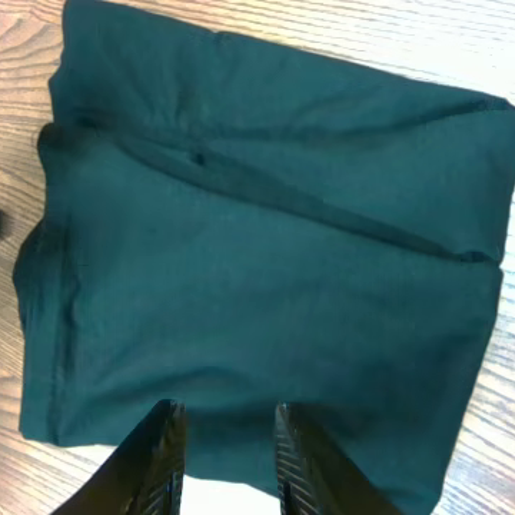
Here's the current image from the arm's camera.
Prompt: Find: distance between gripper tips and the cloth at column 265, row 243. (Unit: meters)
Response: about 0.206 meters

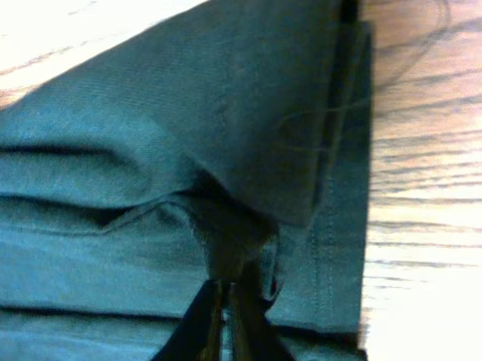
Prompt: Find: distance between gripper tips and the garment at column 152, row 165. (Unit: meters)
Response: about 0.047 meters

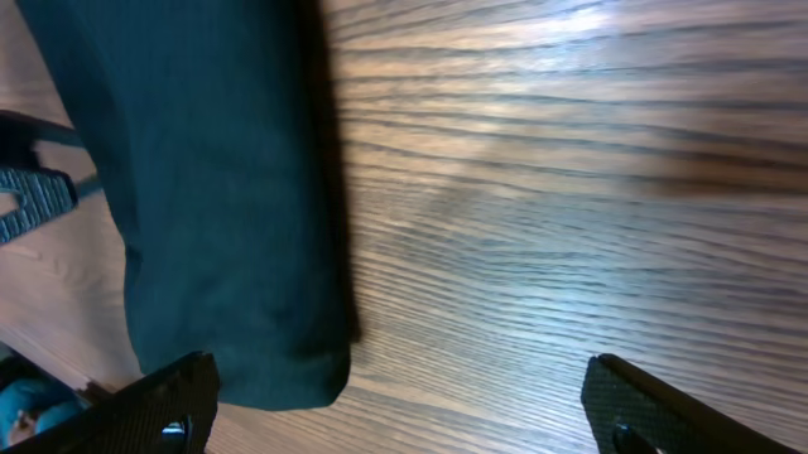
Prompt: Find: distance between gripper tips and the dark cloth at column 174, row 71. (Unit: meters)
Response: about 0.140 meters

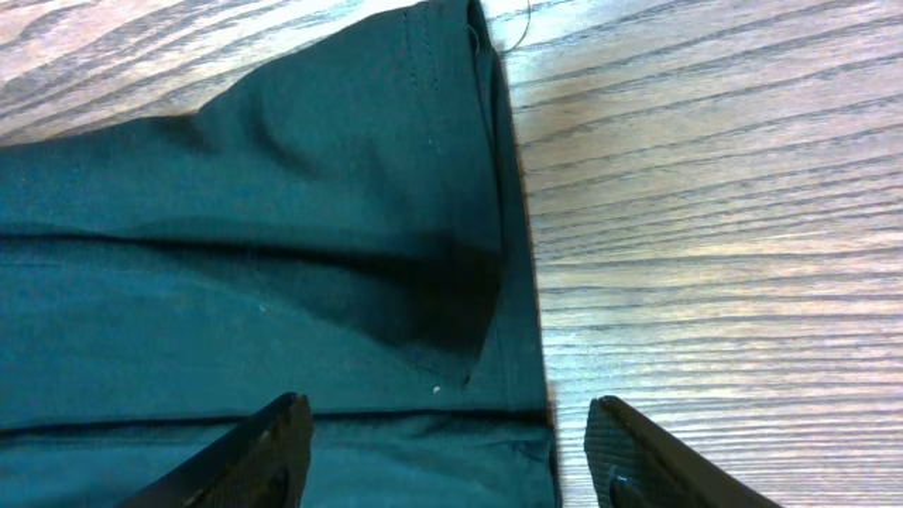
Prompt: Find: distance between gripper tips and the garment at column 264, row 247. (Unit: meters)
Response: about 0.129 meters

